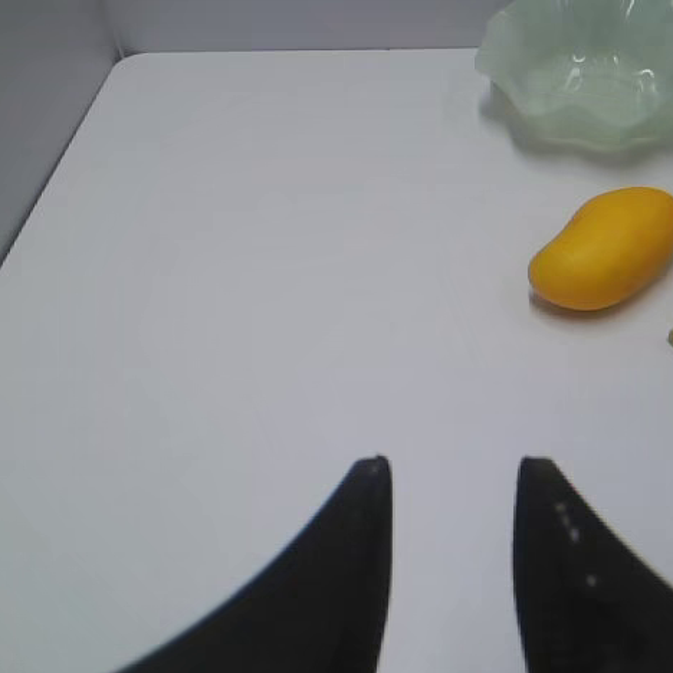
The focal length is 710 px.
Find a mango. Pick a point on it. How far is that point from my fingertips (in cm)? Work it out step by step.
Where the fingertips would meet: at (449, 507), depth ≈ 12.0 cm
Mango: at (626, 233), depth ≈ 43.7 cm
Forward = object depth - fingertip depth = 43.7 - 12.0 = 31.7 cm
Right of the fingertips ≈ 11.5 cm
Down from the fingertips ≈ -8.6 cm
Distance = sqrt(forward^2 + right^2 + down^2) = sqrt(31.7^2 + 11.5^2 + (-8.6)^2) = 34.8 cm
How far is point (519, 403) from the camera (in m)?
0.41
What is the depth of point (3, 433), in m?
0.41
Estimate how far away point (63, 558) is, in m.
0.36
